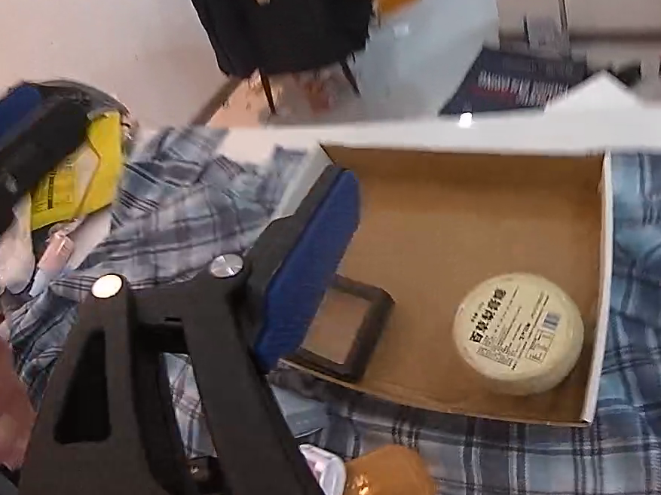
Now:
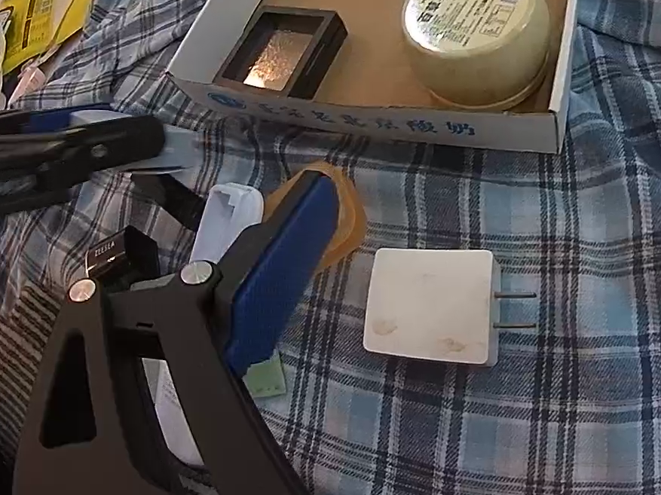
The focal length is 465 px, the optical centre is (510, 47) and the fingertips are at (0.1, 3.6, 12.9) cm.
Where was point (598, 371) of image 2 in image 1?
out of view
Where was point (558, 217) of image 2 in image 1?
[588, 478]
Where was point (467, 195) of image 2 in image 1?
[515, 464]
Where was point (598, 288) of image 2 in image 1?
out of view
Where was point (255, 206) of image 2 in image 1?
[339, 473]
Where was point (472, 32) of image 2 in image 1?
[519, 357]
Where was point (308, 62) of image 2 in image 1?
[365, 340]
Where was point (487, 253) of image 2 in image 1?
out of view
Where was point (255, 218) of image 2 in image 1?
[341, 484]
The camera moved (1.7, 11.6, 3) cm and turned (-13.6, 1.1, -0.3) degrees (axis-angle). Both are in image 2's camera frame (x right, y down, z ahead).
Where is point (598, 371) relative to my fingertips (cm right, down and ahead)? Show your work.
In image 1: out of view, so can't triangulate
Depth ~ 14.1 cm
Right of the camera ~ 3.3 cm
Down from the camera ~ 12.2 cm
From the fingertips = (right, down, depth) - fingertips = (3.3, 12.2, 14.1) - (0.1, 3.6, 12.9) = (3.2, 8.6, 1.2) cm
Between the fingers? no
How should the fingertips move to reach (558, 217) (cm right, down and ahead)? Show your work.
In image 1: (588, 478)
Lens distortion: too large to triangulate
Depth ~ 18.5 cm
Right of the camera ~ 2.0 cm
Down from the camera ~ 7.1 cm
From the fingertips = (right, down, depth) - fingertips = (2.0, 7.1, 18.5) - (0.1, 3.6, 12.9) = (1.9, 3.5, 5.6) cm
Between the fingers? no
